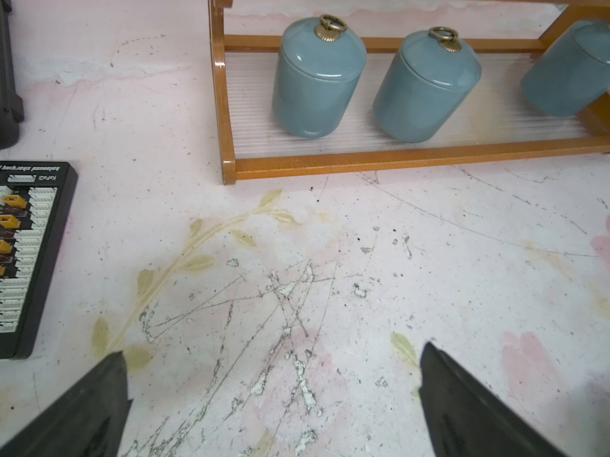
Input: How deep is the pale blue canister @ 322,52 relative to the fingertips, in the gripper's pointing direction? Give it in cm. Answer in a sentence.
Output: Counting only the direction the gripper points, the pale blue canister @ 322,52 is ahead of the jaw tips by 20.5 cm.
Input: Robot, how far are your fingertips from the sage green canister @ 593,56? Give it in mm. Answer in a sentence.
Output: Distance from the claw tips to the sage green canister @ 593,56 is estimated at 441 mm.
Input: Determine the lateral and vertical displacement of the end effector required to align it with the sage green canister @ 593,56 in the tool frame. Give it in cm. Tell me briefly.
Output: It's 33.1 cm right and 6.9 cm up.
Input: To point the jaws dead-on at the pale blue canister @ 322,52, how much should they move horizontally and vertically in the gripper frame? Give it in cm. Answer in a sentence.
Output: It's 3.7 cm right and 7.5 cm up in the gripper's frame.
